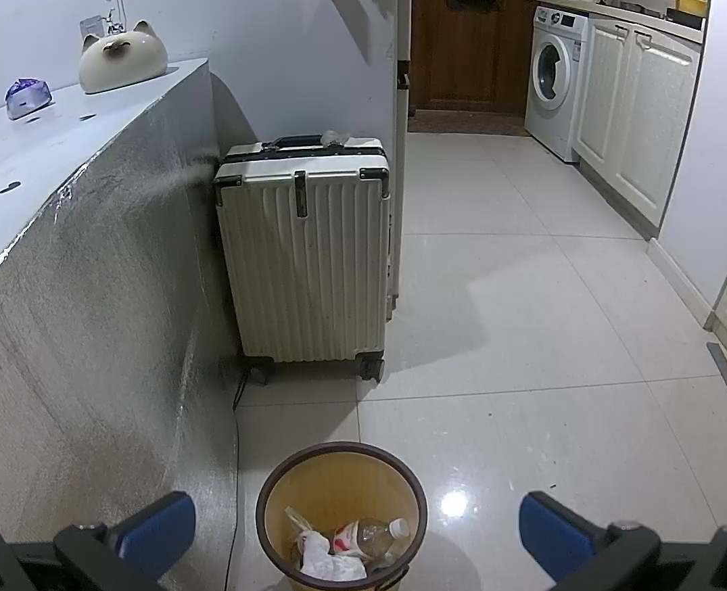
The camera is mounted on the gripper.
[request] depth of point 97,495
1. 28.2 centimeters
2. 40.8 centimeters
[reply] 2
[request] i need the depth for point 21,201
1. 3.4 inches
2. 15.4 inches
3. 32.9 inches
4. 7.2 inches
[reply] 2
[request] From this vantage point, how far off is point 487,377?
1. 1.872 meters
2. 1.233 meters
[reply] 2
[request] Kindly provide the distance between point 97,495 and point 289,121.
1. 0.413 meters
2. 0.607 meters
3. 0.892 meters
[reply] 3
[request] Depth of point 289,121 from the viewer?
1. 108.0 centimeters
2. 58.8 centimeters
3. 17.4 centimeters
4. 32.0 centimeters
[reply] 1
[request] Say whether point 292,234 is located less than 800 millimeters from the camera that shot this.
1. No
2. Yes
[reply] 1
